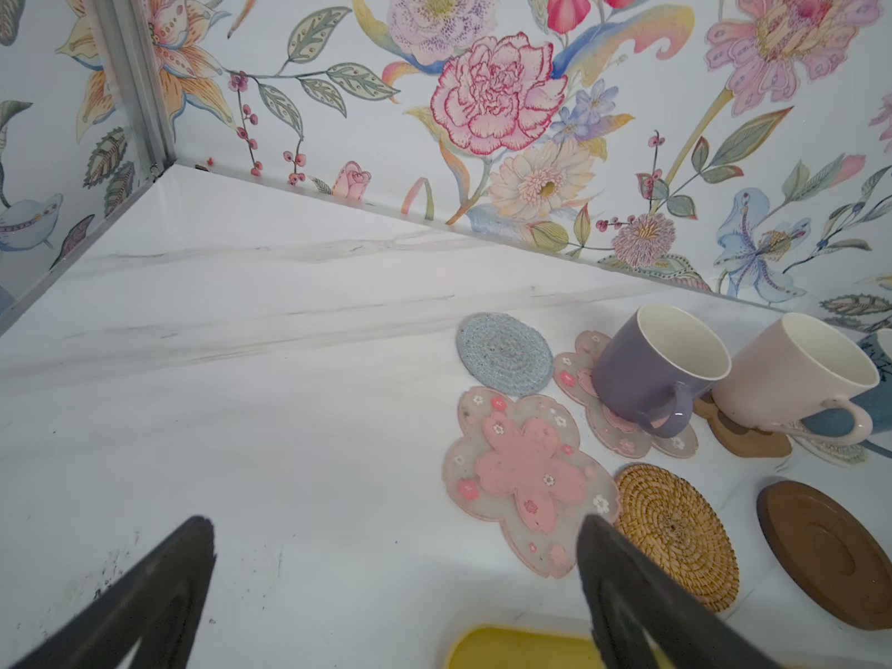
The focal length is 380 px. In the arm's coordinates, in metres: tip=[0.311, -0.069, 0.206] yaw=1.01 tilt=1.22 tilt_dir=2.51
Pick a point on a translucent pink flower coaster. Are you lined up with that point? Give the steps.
Translucent pink flower coaster: pixel (521, 479)
Going straight down, the gripper lands at: (333, 635)
Offset right in the image ≈ 0.151 m
Offset up in the image ≈ 0.101 m
Image right, in the arm's axes = (cos(yaw), sin(yaw)) = (cos(1.01), sin(1.01)) = (0.532, 0.847)
Image up, in the arm's axes = (-sin(yaw), cos(yaw)) = (-0.847, 0.532)
Move = offset right * image right + offset up * image up = 0.151 * (0.532, 0.847) + 0.101 * (-0.847, 0.532) = (-0.005, 0.182) m
Goal = tip + move = (0.311, -0.069) + (-0.005, 0.182) = (0.306, 0.113) m
Length of the move = sqrt((-0.005)^2 + 0.182^2) = 0.182 m
Lined up (within 0.02 m)? 0.182 >= 0.02, so no
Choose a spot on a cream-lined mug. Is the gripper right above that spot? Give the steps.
Cream-lined mug: pixel (800, 372)
Going straight down, the gripper lands at: (333, 635)
Offset right in the image ≈ 0.397 m
Offset up in the image ≈ 0.170 m
Image right, in the arm's axes = (cos(yaw), sin(yaw)) = (cos(1.01), sin(1.01)) = (0.532, 0.847)
Image up, in the arm's axes = (-sin(yaw), cos(yaw)) = (-0.847, 0.532)
Move = offset right * image right + offset up * image up = 0.397 * (0.532, 0.847) + 0.170 * (-0.847, 0.532) = (0.067, 0.427) m
Goal = tip + move = (0.311, -0.069) + (0.067, 0.427) = (0.378, 0.358) m
Length of the move = sqrt(0.067^2 + 0.427^2) = 0.432 m
Lined up (within 0.02 m)? 0.432 >= 0.02, so no
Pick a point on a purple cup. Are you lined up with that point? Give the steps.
Purple cup: pixel (633, 379)
Going straight down, the gripper lands at: (333, 635)
Offset right in the image ≈ 0.260 m
Offset up in the image ≈ 0.176 m
Image right, in the arm's axes = (cos(yaw), sin(yaw)) = (cos(1.01), sin(1.01)) = (0.532, 0.847)
Image up, in the arm's axes = (-sin(yaw), cos(yaw)) = (-0.847, 0.532)
Move = offset right * image right + offset up * image up = 0.260 * (0.532, 0.847) + 0.176 * (-0.847, 0.532) = (-0.011, 0.314) m
Goal = tip + move = (0.311, -0.069) + (-0.011, 0.314) = (0.300, 0.245) m
Length of the move = sqrt((-0.011)^2 + 0.314^2) = 0.314 m
Lined up (within 0.02 m)? 0.314 >= 0.02, so no
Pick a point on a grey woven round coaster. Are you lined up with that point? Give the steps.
Grey woven round coaster: pixel (507, 356)
Going straight down, the gripper lands at: (333, 635)
Offset right in the image ≈ 0.162 m
Offset up in the image ≈ 0.225 m
Image right, in the arm's axes = (cos(yaw), sin(yaw)) = (cos(1.01), sin(1.01)) = (0.532, 0.847)
Image up, in the arm's axes = (-sin(yaw), cos(yaw)) = (-0.847, 0.532)
Move = offset right * image right + offset up * image up = 0.162 * (0.532, 0.847) + 0.225 * (-0.847, 0.532) = (-0.104, 0.257) m
Goal = tip + move = (0.311, -0.069) + (-0.104, 0.257) = (0.207, 0.188) m
Length of the move = sqrt((-0.104)^2 + 0.257^2) = 0.277 m
Lined up (within 0.02 m)? 0.277 >= 0.02, so no
